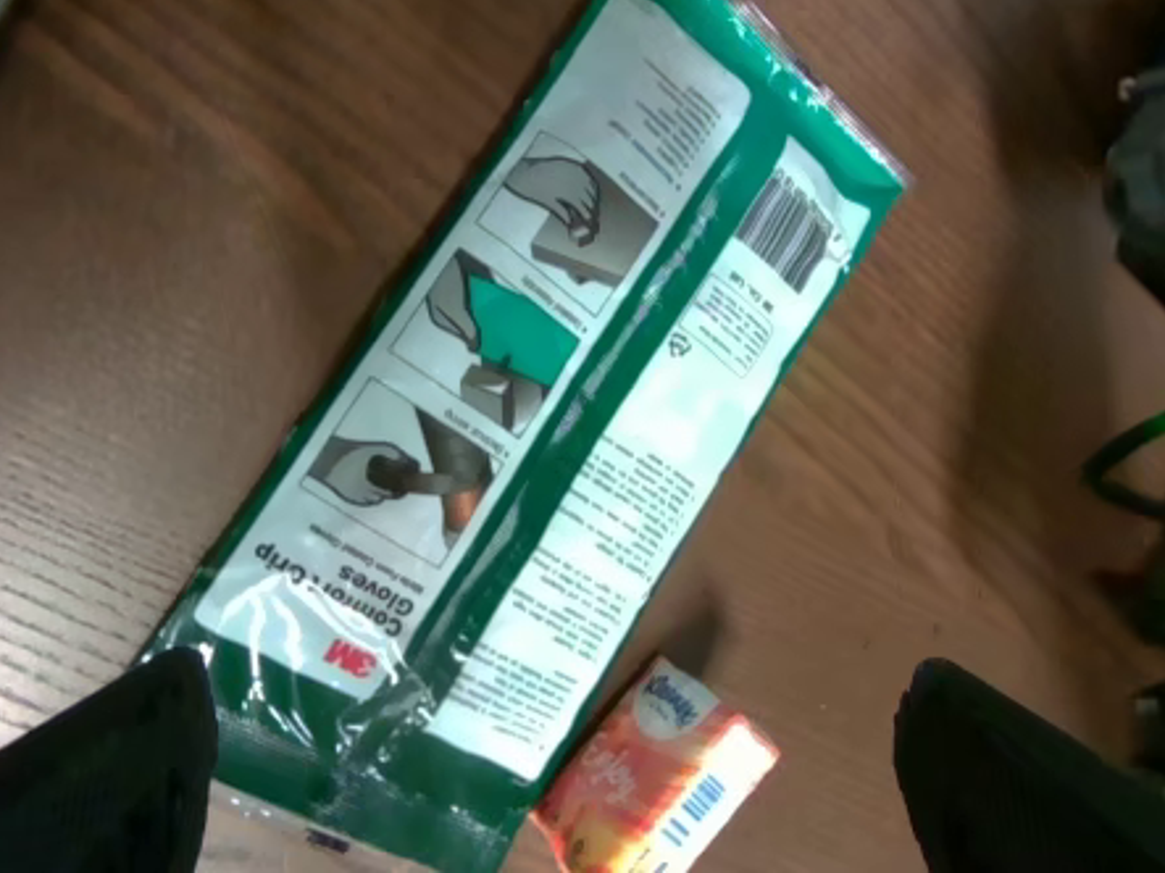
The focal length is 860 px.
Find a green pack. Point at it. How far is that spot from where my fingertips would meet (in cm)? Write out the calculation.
Where the fingertips would meet: pixel (553, 702), depth ≈ 9.5 cm
Green pack: pixel (411, 600), depth ≈ 26.5 cm
Forward = object depth - fingertip depth = 26.5 - 9.5 = 17.0 cm
Right of the fingertips ≈ -4.6 cm
Down from the fingertips ≈ 2.8 cm
Straight-line distance = √(forward² + right² + down²) = √(17.0² + (-4.6)² + 2.8²) = 17.8 cm
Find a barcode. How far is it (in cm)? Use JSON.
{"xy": [784, 230], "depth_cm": 30.7}
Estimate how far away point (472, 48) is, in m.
0.273
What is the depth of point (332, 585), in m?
0.255
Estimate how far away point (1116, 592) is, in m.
0.413
